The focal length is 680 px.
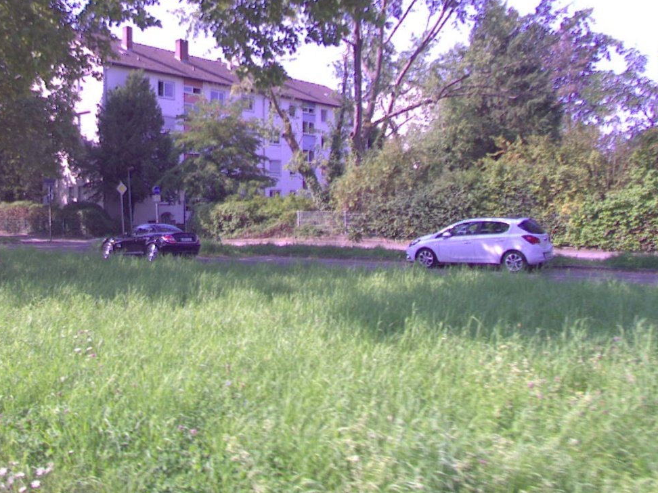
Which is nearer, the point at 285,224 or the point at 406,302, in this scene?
the point at 406,302

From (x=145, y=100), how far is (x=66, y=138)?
8992 millimetres

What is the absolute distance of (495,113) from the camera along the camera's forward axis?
41833mm

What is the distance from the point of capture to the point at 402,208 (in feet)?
91.5

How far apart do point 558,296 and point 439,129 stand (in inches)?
1359

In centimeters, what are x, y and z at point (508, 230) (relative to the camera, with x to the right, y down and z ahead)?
(464, -45, 1889)

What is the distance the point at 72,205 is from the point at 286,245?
30212mm

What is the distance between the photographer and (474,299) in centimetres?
743

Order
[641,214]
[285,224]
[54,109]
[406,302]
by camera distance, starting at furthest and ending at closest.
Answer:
[54,109]
[285,224]
[641,214]
[406,302]

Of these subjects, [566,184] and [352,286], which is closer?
[352,286]

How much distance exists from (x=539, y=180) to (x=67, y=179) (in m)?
36.9

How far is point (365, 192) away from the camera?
97.1 feet

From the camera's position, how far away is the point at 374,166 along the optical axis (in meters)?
29.6

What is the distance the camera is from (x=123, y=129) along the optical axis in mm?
45424

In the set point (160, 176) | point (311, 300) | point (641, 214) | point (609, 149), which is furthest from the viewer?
point (160, 176)

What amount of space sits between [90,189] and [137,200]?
14.2 feet

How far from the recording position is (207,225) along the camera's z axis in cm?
3459

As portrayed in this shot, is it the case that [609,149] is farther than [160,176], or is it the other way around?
[160,176]

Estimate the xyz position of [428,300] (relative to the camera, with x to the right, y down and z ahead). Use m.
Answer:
(1.04, 0.56, 7.59)

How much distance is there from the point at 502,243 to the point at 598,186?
764cm

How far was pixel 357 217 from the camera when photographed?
30.0 m

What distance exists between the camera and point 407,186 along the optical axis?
1104 inches

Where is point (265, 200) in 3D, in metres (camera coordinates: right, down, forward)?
(-3.47, -2.39, 35.90)
